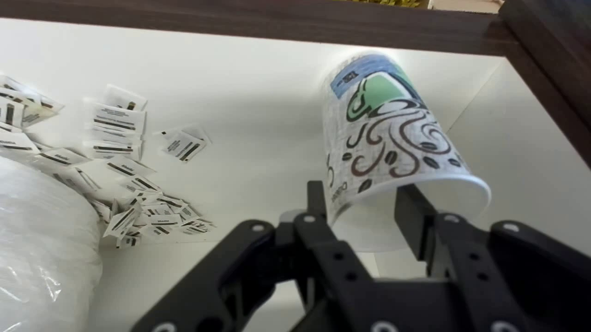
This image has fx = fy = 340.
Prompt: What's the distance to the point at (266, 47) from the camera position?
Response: 215 mm

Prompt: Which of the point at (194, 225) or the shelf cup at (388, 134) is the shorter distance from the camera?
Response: The shelf cup at (388, 134)

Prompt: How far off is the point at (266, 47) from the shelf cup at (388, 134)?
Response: 101 mm

